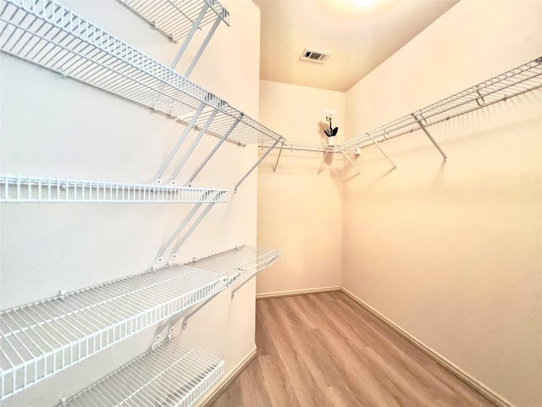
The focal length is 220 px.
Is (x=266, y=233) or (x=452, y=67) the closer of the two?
(x=452, y=67)

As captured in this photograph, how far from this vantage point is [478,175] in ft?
4.83

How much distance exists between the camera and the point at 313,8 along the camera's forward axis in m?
1.67

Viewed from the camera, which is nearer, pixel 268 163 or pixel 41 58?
pixel 41 58

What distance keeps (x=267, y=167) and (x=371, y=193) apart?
4.11 feet

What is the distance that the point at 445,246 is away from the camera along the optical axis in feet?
5.47

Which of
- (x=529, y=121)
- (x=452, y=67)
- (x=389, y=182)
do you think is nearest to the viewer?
(x=529, y=121)

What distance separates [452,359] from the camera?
1.60 m

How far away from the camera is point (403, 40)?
6.60 ft

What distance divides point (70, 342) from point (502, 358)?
6.97ft

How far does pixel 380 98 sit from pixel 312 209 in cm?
146

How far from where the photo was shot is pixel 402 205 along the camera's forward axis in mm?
2057

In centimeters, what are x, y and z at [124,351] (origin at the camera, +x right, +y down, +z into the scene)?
(-58, 59, 87)

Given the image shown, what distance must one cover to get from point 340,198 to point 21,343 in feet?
9.67

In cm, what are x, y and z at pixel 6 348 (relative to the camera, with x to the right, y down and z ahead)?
(-60, 33, 49)

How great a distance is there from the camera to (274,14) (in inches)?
69.0

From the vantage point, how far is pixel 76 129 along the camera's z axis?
73cm

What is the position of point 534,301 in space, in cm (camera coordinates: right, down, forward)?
(146, 54, 121)

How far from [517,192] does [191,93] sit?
1.84 meters

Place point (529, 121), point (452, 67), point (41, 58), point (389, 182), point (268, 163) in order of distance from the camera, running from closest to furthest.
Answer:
1. point (41, 58)
2. point (529, 121)
3. point (452, 67)
4. point (389, 182)
5. point (268, 163)

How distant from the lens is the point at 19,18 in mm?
611

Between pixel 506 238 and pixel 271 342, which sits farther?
pixel 271 342

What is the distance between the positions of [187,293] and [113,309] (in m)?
0.20
